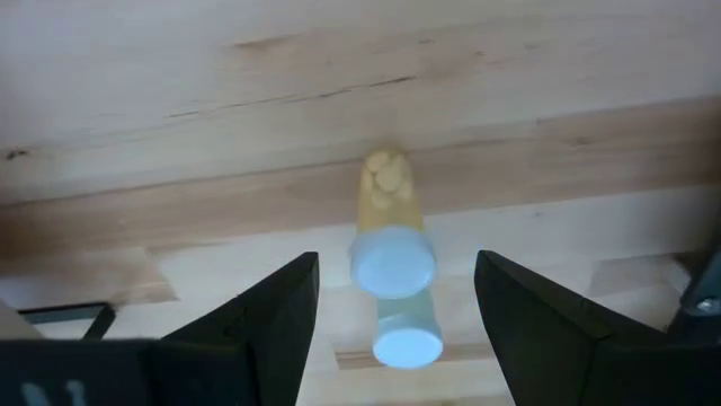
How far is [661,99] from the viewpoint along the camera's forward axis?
14.6 centimetres

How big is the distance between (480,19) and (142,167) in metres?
0.152

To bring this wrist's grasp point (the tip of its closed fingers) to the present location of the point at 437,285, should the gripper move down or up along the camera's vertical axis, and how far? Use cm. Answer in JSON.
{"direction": "down", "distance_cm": 3.0}

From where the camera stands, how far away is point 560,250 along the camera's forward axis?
0.643 ft

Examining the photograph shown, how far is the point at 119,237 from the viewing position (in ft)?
0.613

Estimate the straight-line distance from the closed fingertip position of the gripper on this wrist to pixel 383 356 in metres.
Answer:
0.050

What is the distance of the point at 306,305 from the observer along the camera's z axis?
0.294 ft

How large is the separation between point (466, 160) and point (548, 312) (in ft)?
0.333

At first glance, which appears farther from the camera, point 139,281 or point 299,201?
point 139,281

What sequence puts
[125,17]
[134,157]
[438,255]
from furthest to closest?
[438,255] > [134,157] > [125,17]

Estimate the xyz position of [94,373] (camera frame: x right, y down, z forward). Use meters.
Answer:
(-0.027, 0.017, 0.036)

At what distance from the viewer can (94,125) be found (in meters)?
0.150

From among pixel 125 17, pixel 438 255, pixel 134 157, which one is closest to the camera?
pixel 125 17

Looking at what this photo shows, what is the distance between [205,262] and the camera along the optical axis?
0.198 meters

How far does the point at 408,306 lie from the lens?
0.138 meters

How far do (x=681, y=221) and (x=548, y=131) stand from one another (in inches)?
3.83

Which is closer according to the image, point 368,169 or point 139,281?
point 368,169

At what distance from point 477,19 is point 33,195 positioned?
0.210m

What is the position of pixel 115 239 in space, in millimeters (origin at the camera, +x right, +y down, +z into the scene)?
(-130, 19, 188)

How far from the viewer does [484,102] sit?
146 mm

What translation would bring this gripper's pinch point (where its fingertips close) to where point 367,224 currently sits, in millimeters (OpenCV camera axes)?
(-10, -11, 17)

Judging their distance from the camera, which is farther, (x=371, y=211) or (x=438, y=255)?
(x=438, y=255)

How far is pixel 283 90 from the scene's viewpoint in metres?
0.142

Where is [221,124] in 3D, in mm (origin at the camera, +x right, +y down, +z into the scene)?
(-60, -32, 150)

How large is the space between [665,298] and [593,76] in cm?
16.6

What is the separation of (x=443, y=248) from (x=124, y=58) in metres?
0.163

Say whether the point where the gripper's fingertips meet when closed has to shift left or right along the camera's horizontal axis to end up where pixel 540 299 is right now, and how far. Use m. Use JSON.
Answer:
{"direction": "right", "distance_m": 0.024}
